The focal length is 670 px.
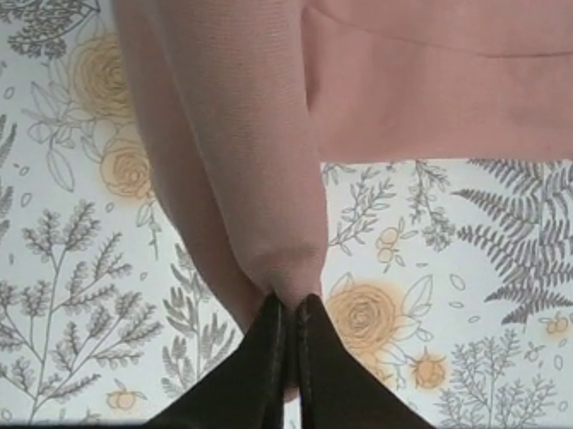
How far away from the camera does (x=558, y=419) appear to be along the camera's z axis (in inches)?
15.92

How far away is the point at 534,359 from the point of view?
0.388 m

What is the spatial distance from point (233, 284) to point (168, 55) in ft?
0.179

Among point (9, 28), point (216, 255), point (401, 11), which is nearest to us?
point (216, 255)

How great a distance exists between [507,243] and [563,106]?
0.254ft

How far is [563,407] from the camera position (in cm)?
40.3

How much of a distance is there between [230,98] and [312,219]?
33 millimetres

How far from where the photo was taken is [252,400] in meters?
0.087

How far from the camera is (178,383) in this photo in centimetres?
34.6

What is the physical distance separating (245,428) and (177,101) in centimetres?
8.6

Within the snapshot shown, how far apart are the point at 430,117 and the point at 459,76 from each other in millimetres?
24

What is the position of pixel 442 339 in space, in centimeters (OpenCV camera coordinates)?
(8.6, 6.9, 37.1)

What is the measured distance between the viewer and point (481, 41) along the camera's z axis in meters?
0.325

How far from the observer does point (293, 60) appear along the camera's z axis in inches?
5.44

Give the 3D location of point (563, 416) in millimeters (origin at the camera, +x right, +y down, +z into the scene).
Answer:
(170, 124, 405)

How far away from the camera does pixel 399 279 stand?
355 millimetres

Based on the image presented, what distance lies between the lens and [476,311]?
0.370 meters

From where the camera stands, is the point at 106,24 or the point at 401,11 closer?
the point at 106,24

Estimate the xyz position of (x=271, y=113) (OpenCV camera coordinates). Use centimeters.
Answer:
(-0.3, -2.0, 13.7)

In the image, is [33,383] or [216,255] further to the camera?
[33,383]

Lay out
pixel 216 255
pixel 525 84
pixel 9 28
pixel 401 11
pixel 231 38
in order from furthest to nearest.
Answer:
pixel 525 84
pixel 401 11
pixel 9 28
pixel 216 255
pixel 231 38

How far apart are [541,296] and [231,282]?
27.0 centimetres
